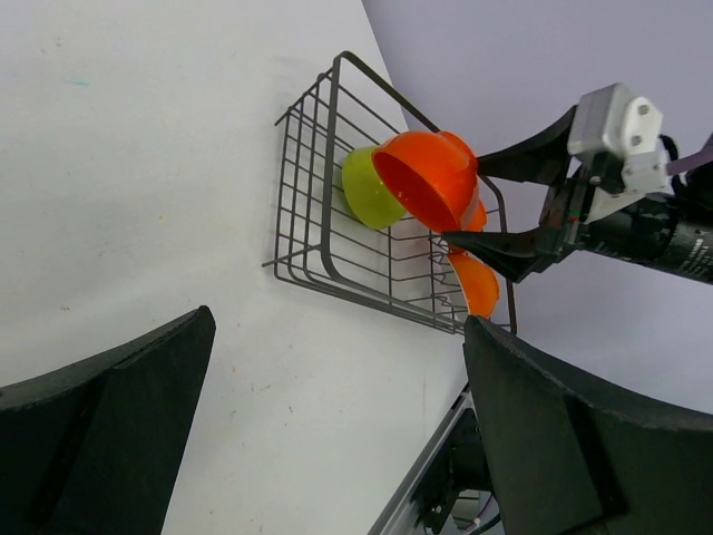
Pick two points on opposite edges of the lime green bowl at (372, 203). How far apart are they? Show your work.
Real size ≈ 10.4 cm
Edge pixels: (351, 151), (385, 226)
Size in the image = sqrt((385 - 351)^2 + (226 - 151)^2) = 82 px
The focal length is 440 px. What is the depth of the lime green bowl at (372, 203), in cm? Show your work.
Depth = focal length * real size / size in the image = 440 * 10.4 / 82 = 55.8 cm
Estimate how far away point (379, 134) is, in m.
0.67
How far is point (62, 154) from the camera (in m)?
0.33
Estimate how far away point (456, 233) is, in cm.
38.4
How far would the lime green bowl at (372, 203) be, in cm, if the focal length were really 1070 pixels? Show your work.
Depth = focal length * real size / size in the image = 1070 * 10.4 / 82 = 135.7 cm
